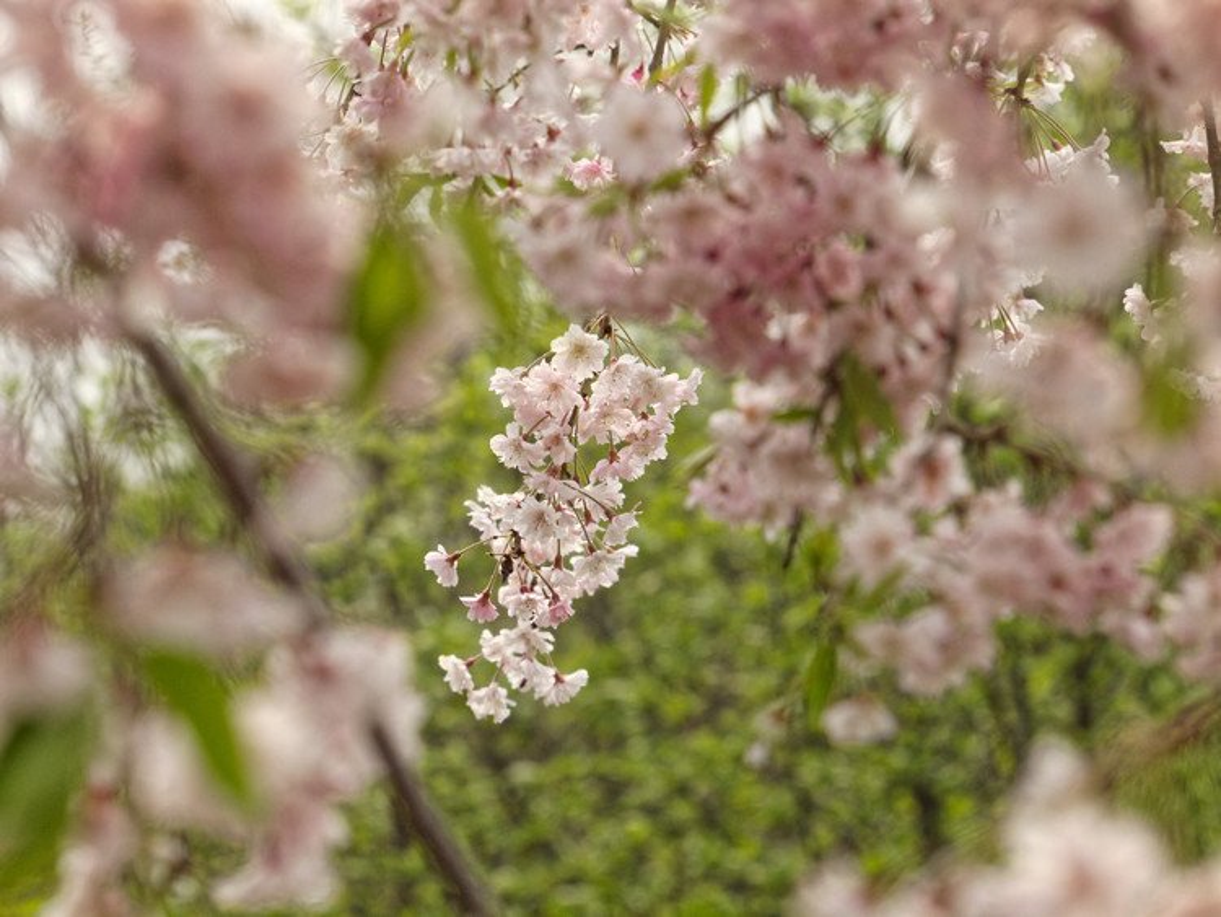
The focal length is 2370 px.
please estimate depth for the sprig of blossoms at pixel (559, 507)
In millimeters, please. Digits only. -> 1258
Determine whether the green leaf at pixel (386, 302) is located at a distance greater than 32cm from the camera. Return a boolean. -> True
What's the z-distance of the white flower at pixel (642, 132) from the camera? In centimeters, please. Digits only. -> 87.4
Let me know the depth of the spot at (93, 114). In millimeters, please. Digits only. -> 678
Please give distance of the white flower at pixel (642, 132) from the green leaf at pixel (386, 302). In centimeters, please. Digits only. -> 24.3
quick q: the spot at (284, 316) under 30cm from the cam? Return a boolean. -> False
